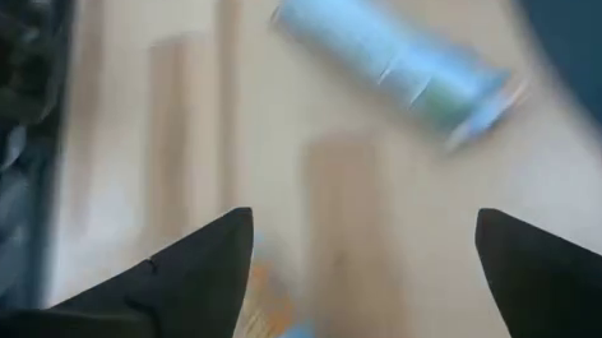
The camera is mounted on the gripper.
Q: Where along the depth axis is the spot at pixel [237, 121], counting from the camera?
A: About 8.3 inches.
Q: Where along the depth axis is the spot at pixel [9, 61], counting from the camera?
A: About 8.4 inches.
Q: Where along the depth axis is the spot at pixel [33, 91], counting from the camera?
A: About 8.8 inches.
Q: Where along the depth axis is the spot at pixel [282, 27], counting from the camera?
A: About 8.5 inches.
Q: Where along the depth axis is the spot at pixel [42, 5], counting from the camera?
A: About 10.1 inches.
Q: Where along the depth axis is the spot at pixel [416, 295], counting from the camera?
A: About 6.6 inches.
